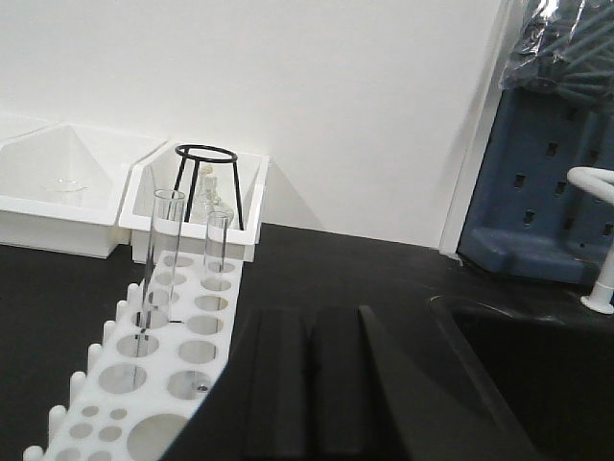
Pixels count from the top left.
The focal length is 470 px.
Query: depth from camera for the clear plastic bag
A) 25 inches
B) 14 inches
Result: A)
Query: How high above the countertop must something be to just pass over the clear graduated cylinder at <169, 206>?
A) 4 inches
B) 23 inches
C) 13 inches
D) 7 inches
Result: D)
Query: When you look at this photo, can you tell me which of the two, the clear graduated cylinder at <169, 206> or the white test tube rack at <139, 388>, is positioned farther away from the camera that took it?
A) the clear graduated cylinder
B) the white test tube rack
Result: A)
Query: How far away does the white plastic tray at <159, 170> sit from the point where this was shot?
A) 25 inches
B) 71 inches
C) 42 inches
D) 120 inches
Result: A)
